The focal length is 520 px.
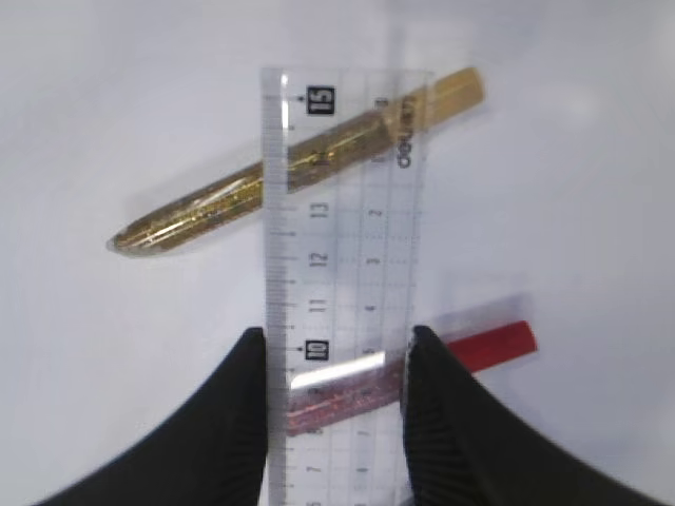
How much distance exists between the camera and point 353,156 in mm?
96

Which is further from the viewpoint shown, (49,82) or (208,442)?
(49,82)

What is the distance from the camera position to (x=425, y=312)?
195 millimetres

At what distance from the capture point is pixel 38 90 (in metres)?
0.18

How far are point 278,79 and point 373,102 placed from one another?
18mm

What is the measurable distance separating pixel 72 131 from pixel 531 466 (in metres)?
0.18

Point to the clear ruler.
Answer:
(343, 265)

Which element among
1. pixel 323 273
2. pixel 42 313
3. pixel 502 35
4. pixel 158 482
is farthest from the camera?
pixel 42 313

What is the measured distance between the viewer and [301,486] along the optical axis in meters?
0.12

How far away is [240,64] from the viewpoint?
0.18m

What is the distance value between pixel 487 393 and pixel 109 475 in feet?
0.19

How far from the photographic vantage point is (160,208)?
18.9 cm

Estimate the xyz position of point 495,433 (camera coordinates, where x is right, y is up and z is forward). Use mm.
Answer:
(23, -29, 76)

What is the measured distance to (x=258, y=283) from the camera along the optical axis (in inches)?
7.66

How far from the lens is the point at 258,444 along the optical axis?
9.9 centimetres

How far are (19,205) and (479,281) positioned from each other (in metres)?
0.17

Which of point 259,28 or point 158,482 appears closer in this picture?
point 158,482

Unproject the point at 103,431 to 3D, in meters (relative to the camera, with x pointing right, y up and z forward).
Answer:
(-0.093, -0.078, 0.205)
